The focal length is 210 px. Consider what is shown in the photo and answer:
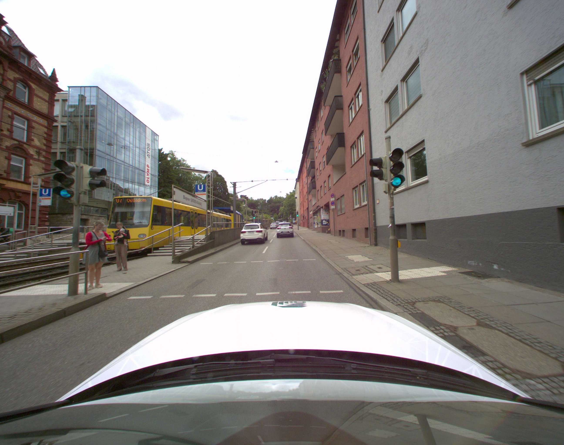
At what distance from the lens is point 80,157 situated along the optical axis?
4.84m

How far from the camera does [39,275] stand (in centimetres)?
793

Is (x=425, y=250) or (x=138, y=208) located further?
(x=138, y=208)

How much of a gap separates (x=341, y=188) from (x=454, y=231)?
35.7 ft

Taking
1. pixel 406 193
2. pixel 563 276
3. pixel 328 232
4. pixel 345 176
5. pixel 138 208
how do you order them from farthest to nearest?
pixel 328 232, pixel 345 176, pixel 138 208, pixel 406 193, pixel 563 276

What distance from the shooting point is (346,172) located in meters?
14.8

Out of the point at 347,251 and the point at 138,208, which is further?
the point at 138,208

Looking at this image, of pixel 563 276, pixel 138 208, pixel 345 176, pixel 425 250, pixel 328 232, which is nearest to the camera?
pixel 563 276

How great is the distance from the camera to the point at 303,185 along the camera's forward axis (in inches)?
1754

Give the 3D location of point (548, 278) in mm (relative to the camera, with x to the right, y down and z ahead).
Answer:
(4512, 973, 3622)

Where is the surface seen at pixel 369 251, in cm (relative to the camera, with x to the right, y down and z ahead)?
(362, 131, 913)

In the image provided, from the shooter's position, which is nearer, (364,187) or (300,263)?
(300,263)

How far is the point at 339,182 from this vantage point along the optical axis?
16.8 m

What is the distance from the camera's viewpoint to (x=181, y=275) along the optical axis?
6.79 metres

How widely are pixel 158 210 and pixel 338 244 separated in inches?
437

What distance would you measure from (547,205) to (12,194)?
32.6m

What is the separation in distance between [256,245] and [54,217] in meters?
26.0

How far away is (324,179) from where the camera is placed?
22.5 meters

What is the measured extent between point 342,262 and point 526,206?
4813 mm

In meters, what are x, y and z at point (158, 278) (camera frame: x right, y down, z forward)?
(-3.85, 1.71, 6.38)

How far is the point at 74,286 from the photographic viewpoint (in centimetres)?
556

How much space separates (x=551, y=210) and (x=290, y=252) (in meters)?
8.99

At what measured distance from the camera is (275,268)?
7400 millimetres
